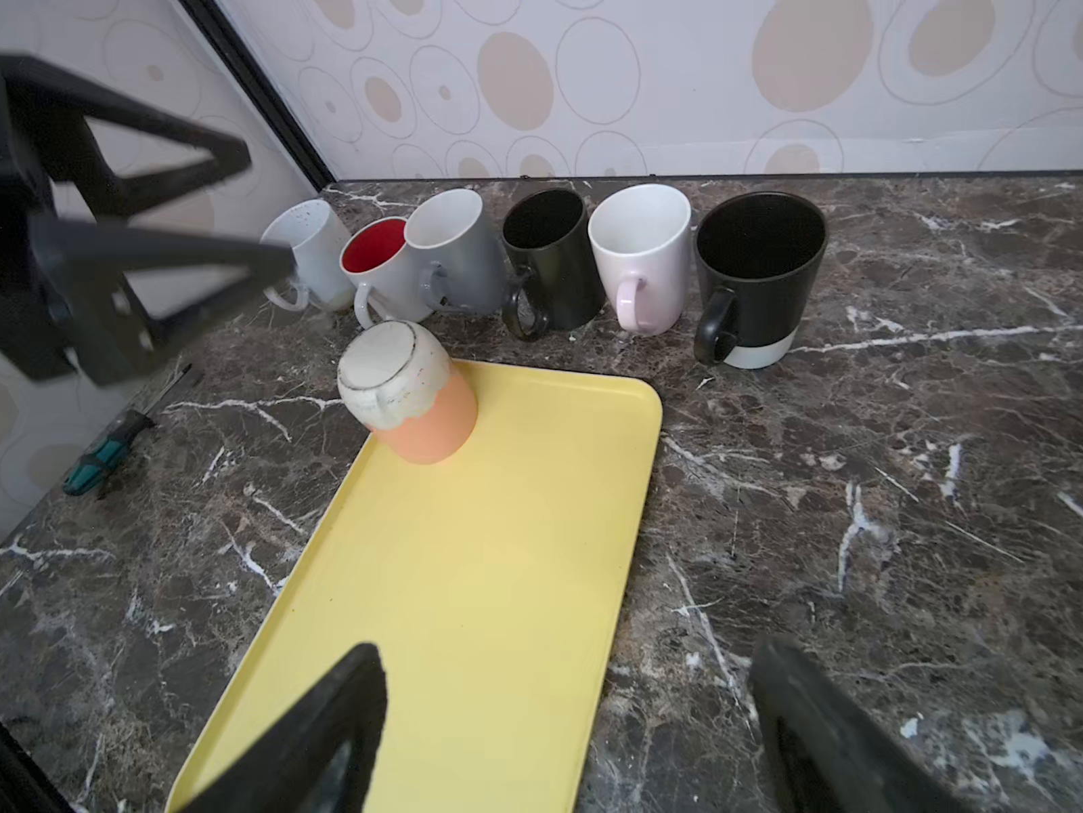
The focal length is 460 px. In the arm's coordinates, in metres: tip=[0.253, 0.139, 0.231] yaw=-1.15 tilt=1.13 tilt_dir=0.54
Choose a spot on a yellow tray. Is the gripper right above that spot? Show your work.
Yellow tray: pixel (484, 598)
Spot straight below the gripper: (659, 729)
Gap right in the picture: about -0.117 m
Gap up in the picture: about 0.078 m
Picture right, in the arm's axes = (cos(yaw), sin(yaw)) = (cos(-1.15), sin(-1.15)) = (0.408, -0.913)
Picture up, in the arm's axes = (-sin(yaw), cos(yaw)) = (0.913, 0.408)
Move = gap right * picture right + gap up * picture up = -0.117 * (0.408, -0.913) + 0.078 * (0.913, 0.408) = (0.023, 0.139) m
New position = tip + move = (0.253, 0.139) + (0.023, 0.139) = (0.276, 0.278) m
Length of the move = sqrt(0.023^2 + 0.139^2) = 0.141 m
Lined up (within 0.02 m)? 0.141 >= 0.02, so no
